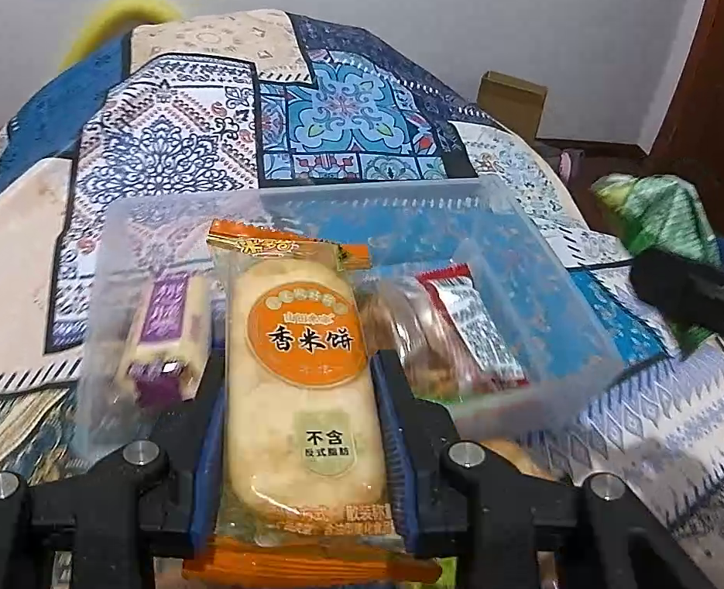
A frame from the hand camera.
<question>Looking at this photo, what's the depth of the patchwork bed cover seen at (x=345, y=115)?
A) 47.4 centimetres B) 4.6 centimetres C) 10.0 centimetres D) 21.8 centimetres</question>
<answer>A</answer>
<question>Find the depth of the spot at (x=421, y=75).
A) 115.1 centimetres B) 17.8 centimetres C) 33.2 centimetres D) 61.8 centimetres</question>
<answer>D</answer>
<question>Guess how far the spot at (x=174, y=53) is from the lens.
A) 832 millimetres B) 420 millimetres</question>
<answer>B</answer>
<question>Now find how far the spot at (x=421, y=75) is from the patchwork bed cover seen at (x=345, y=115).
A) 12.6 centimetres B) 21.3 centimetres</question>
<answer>B</answer>
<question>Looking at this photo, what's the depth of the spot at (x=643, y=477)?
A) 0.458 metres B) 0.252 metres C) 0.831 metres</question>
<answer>B</answer>
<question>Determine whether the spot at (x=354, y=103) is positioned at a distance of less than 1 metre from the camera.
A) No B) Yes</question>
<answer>B</answer>
